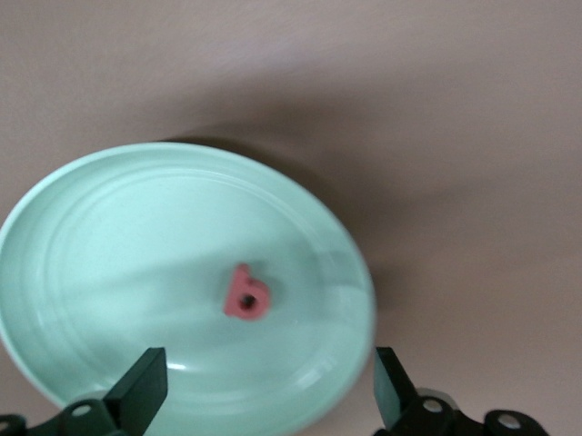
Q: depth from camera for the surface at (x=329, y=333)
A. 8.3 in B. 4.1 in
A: A
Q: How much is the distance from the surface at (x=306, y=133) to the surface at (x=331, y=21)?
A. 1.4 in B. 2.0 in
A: B
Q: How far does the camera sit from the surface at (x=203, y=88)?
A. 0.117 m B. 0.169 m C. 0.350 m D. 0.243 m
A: B
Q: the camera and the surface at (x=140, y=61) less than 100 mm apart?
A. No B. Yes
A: A
